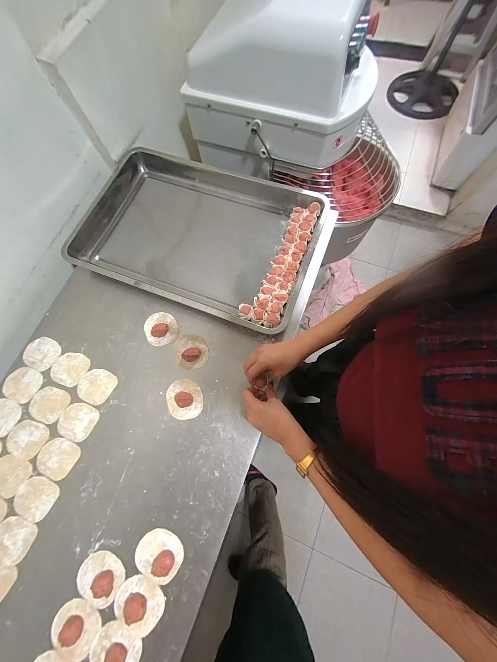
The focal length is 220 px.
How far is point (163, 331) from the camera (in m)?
0.51
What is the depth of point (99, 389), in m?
0.50
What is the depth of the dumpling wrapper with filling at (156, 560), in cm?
40.4
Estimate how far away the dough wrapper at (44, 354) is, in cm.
53.0
